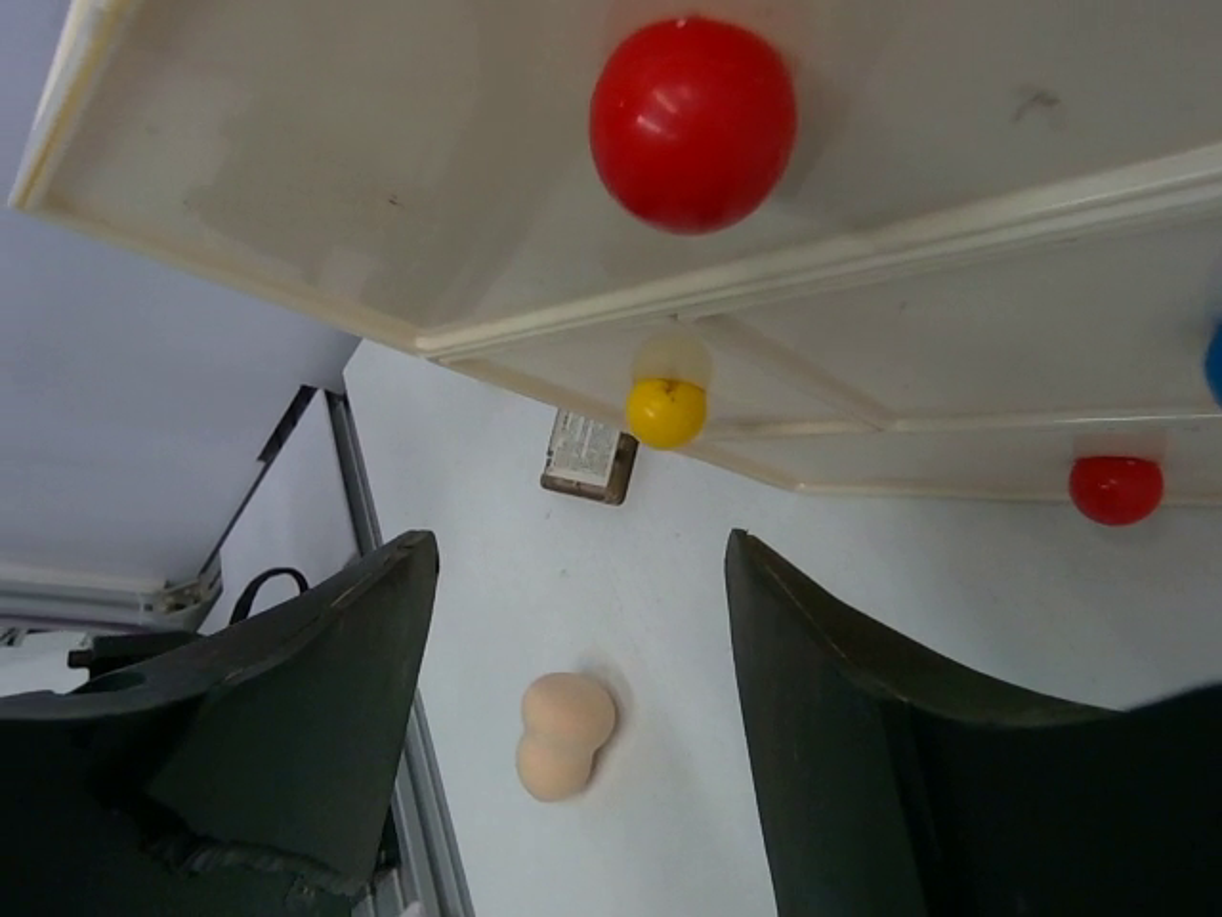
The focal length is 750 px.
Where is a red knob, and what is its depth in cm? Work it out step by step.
Position in the image: (694, 109)
Edges: (600, 77), (784, 170)
Size in pixels = √((784 − 600)² + (170 − 77)²) = 206 px
Actual size ≈ 2.1 cm
Depth = focal length × actual size ÷ size in pixels = 750 × 2.1 ÷ 206 = 7.6 cm
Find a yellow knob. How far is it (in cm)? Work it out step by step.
Position in the image: (669, 409)
Edges: (627, 413), (705, 413)
Size in pixels = 705 − 627 = 78 px
Actual size ≈ 1.8 cm
Depth = focal length × actual size ÷ size in pixels = 750 × 1.8 ÷ 78 = 17.3 cm
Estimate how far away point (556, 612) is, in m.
0.365
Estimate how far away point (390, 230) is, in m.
0.119
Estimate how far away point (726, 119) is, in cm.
7.2
